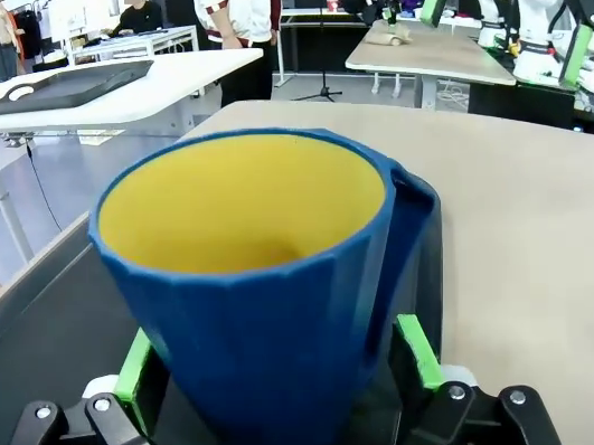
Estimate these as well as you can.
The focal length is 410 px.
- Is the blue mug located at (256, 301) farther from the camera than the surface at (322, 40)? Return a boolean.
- False
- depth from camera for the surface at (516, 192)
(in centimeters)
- About 33 centimeters
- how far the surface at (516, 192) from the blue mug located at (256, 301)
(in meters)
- About 0.33 meters
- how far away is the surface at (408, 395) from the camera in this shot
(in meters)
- About 0.11 meters
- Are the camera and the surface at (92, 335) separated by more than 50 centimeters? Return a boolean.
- False
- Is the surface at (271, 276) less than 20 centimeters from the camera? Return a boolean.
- True
